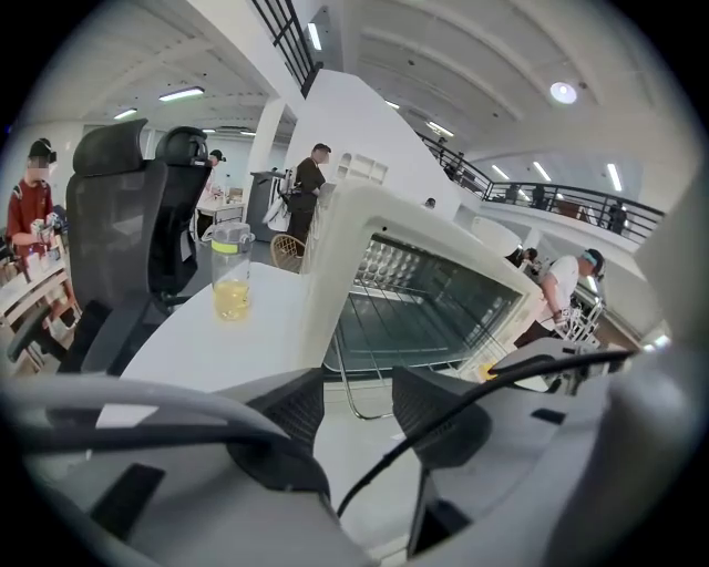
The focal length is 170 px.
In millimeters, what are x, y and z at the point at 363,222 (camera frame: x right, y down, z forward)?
(5, -37, 95)

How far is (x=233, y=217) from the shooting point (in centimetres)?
227.5

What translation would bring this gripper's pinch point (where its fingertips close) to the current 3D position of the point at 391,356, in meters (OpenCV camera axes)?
(0.047, 0.059, 0.133)

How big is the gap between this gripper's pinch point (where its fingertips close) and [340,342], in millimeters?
142

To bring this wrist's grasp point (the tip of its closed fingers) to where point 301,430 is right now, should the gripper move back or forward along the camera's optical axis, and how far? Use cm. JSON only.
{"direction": "back", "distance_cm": 3.2}

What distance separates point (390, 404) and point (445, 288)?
30.4 cm

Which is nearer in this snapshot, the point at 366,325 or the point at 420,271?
the point at 366,325

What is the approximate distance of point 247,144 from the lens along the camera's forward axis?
2.88 metres

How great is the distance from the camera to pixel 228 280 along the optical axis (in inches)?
9.32

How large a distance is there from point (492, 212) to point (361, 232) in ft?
19.26

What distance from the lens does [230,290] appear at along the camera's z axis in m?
0.25

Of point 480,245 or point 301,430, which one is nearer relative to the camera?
point 301,430

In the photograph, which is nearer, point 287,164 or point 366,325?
point 366,325

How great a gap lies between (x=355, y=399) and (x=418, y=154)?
4175mm

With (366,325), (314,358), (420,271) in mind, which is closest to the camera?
(314,358)

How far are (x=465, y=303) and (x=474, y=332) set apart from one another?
0.222ft

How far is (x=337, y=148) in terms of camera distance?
9.021 ft

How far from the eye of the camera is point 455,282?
37.2 cm

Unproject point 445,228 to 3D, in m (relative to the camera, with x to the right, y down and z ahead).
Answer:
(0.065, -0.040, 0.110)

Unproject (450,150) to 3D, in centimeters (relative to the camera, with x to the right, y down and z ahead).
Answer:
(280.9, -401.0, 378.3)

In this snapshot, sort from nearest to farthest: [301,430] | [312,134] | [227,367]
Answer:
[301,430]
[227,367]
[312,134]

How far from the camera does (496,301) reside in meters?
0.27

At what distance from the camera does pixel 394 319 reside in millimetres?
347

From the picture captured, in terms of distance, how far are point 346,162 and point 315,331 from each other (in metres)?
3.69

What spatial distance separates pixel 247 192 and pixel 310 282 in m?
3.01

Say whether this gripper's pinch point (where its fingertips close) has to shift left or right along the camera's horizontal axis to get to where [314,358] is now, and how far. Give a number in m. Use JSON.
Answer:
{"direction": "left", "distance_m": 0.050}

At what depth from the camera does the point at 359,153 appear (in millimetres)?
2815
